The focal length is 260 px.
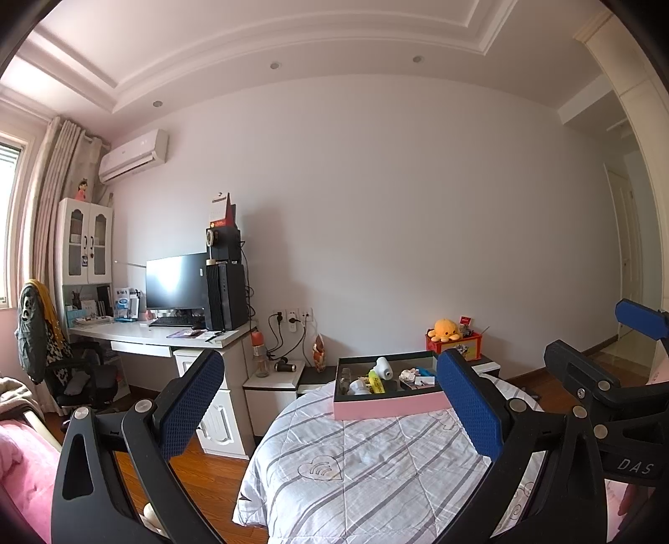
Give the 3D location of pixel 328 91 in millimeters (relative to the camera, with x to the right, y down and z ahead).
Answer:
(4, -1417, 1623)

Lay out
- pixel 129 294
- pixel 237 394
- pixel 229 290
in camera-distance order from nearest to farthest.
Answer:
pixel 237 394 < pixel 229 290 < pixel 129 294

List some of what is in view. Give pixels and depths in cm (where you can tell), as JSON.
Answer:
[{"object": "low nightstand", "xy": [271, 385], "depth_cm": 125.1}, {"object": "office chair", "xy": [79, 377]}]

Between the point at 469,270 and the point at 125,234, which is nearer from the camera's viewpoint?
the point at 469,270

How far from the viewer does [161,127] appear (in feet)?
5.58

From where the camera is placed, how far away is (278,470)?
308 mm

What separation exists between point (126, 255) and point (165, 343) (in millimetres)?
1188

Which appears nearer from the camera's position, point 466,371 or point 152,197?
point 466,371

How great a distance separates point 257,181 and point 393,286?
1.14m

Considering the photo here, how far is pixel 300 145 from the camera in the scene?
162.7 cm

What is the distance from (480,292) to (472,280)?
0.347 ft

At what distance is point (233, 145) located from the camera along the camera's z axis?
1.66 m

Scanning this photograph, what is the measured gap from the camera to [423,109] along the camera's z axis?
158.6 cm

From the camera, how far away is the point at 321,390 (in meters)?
0.61

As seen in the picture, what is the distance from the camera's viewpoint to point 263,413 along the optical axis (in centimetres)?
124.1

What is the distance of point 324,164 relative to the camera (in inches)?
63.61

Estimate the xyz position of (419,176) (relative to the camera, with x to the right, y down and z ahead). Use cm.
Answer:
(61.9, -66.9, 158.5)

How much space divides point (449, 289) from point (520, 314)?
2.224ft
